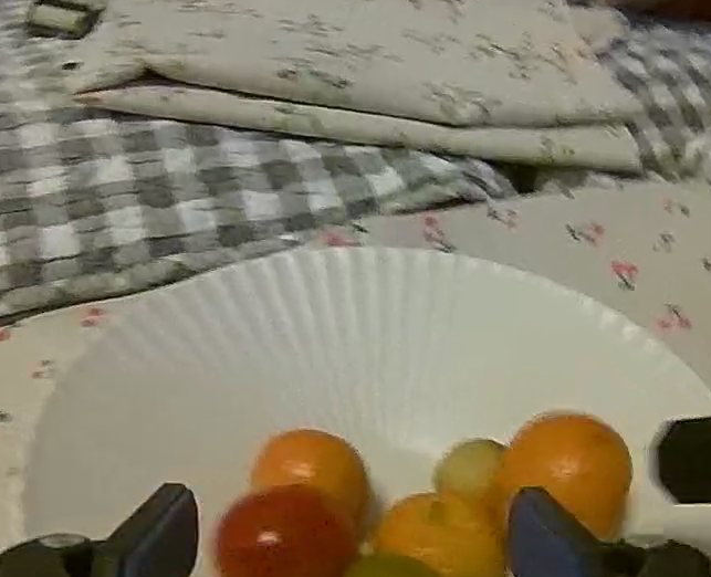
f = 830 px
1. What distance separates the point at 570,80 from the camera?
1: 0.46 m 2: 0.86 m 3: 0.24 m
1
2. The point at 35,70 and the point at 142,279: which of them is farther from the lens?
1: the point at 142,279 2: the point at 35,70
2
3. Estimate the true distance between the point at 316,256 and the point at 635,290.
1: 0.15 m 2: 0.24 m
1
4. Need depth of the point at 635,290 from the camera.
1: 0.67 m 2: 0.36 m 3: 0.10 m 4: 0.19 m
2
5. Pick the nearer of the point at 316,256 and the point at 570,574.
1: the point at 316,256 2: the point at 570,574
2
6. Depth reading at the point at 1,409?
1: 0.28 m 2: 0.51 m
1
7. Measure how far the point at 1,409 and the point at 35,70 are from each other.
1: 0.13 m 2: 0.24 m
2
